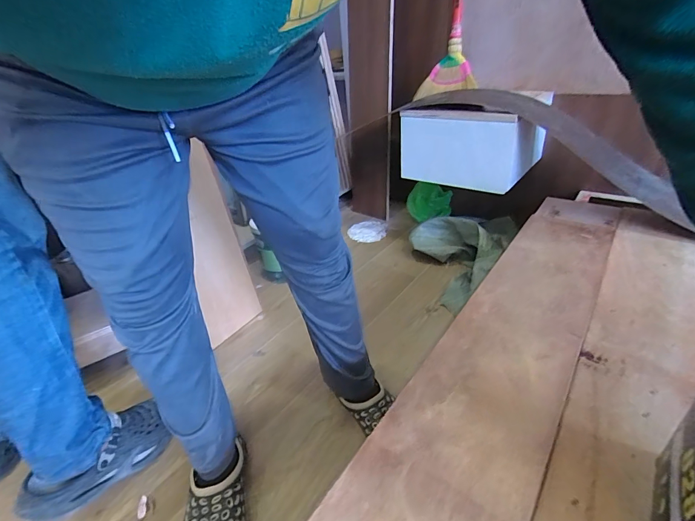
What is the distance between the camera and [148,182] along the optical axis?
0.458 m

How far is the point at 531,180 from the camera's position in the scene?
52.33 inches

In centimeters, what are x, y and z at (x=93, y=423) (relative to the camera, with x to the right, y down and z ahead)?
(-45.8, 29.3, 64.8)

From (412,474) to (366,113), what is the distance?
1.333 meters

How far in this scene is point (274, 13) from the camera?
20.9 centimetres

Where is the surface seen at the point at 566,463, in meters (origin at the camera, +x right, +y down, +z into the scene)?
(0.285, 0.264, 0.468)

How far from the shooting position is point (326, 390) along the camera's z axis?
85.6 cm

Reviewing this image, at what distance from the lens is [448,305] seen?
112.5cm

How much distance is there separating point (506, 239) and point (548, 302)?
0.540 m

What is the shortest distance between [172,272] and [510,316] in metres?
0.575

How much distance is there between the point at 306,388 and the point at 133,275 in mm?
513

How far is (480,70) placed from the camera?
1.315m

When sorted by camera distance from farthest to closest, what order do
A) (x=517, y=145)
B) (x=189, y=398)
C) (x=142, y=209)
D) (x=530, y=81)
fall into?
(x=530, y=81) → (x=517, y=145) → (x=189, y=398) → (x=142, y=209)

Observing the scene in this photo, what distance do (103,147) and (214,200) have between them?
0.604 meters

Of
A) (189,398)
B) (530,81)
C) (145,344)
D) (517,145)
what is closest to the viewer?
(145,344)

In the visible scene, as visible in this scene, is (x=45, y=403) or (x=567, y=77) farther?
(x=567, y=77)

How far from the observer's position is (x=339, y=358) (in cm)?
71.9

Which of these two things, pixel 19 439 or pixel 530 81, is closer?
pixel 19 439

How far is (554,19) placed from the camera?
112.2 cm

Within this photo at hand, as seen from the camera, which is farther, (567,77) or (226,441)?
(567,77)

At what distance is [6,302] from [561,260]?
1.044m

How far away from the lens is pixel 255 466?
72.2 cm

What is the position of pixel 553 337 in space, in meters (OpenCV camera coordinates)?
(0.361, 0.136, 0.631)
